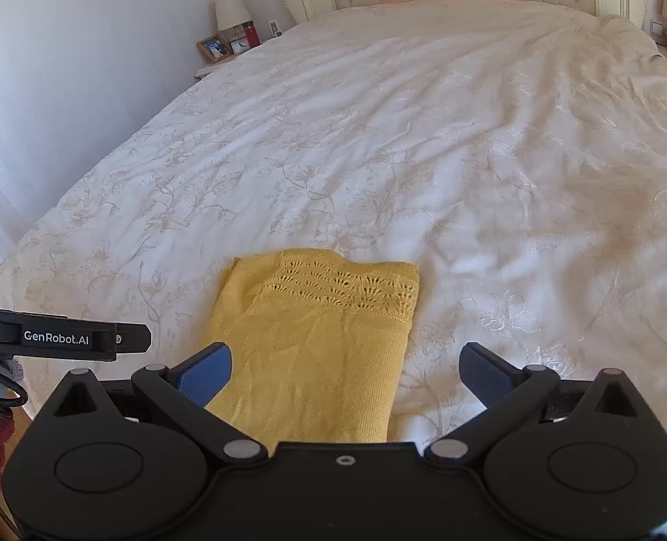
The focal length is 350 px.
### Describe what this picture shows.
A black gripper is held in front of a folded yellow knit item on a bed with a pale, floral-patterned cover, with a lamp and a framed photo in the background.

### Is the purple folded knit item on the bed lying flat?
It's lying flat, but it's yellow, not purple.

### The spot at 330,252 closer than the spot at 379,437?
nope

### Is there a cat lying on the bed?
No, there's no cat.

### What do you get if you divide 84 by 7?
Dividing 84 by 7 gives 12.

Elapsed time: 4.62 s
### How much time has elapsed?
4.62 s

